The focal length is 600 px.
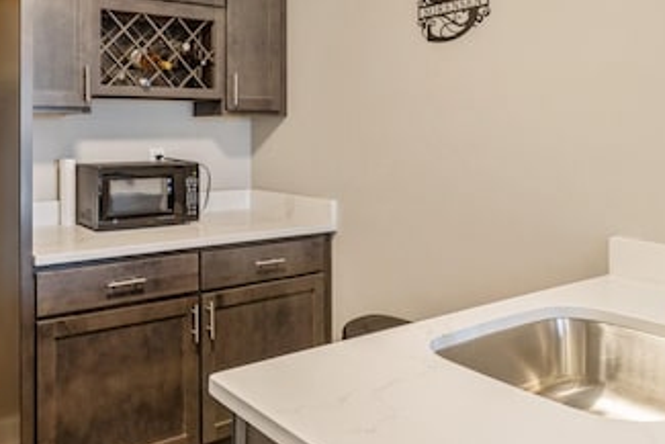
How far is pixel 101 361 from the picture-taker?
211cm

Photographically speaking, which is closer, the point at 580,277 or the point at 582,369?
the point at 582,369

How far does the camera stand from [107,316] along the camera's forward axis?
2.10 metres

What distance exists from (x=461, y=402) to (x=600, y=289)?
872mm

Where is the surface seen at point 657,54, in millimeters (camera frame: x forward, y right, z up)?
(1757, 863, 466)

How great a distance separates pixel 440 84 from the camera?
7.47 feet

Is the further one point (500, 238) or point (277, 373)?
point (500, 238)

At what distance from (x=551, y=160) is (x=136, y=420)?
169 centimetres

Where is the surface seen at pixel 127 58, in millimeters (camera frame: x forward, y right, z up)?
(2460, -892, 712)

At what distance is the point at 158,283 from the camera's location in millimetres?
2211

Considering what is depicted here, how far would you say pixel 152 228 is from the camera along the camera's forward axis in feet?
8.10

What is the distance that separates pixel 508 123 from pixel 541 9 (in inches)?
14.9

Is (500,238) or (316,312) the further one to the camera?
(316,312)

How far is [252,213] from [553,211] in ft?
4.96

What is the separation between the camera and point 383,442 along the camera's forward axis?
2.89 feet

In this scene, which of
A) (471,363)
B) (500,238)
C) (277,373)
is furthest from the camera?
(500,238)

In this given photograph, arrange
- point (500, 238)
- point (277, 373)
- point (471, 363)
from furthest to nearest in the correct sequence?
point (500, 238) > point (471, 363) > point (277, 373)

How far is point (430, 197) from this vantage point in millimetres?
2373

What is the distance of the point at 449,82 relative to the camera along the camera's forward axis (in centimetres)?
225

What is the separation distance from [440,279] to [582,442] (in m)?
1.47

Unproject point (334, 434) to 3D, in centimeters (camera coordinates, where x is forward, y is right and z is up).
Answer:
(89, -1, -29)

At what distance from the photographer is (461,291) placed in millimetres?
2318

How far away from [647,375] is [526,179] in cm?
77
